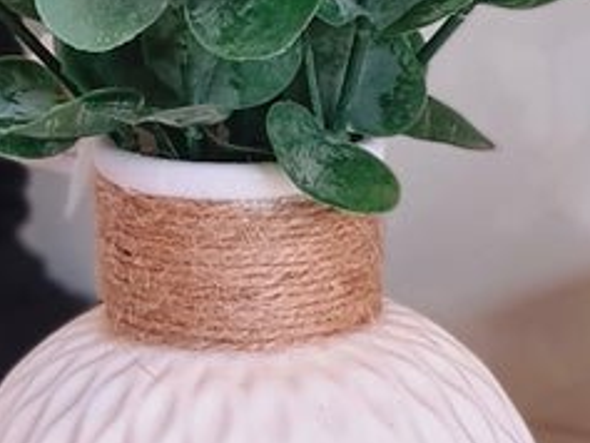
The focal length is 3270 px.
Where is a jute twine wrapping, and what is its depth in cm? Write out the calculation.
Position in the image: (235, 270)
Opposite edges: (98, 260), (382, 279)
Size in the image = √((382 − 98)² + (279 − 260)²) = 285 px
True size ≈ 6.0 cm
Depth = focal length × true size ÷ size in the image = 3270 × 6.0 ÷ 285 = 68.8 cm
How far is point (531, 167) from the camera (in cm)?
102.8
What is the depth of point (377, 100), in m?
0.69
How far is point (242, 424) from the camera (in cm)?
66.5
